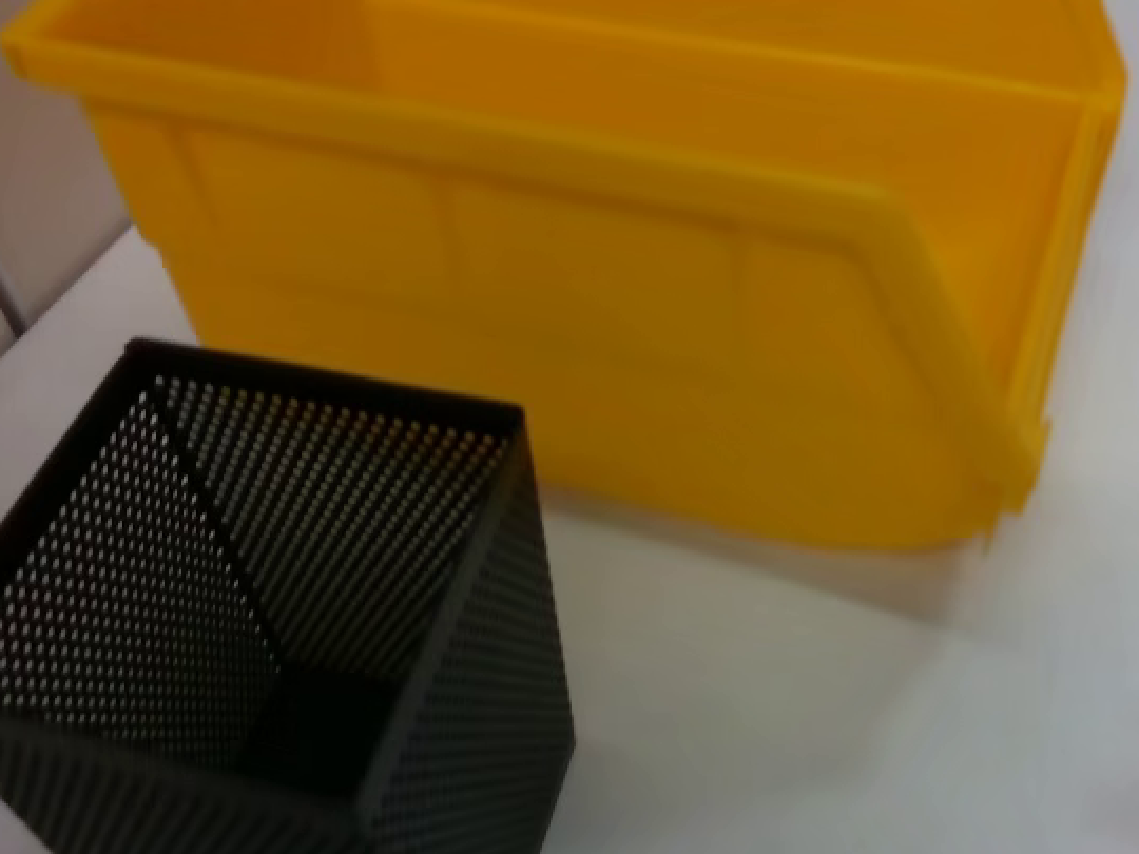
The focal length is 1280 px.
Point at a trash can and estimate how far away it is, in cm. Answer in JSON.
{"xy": [589, 275], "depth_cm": 25.6}
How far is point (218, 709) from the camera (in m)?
0.267
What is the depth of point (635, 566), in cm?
31.5
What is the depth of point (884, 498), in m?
0.281
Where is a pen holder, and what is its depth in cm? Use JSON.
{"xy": [296, 696], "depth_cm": 29.0}
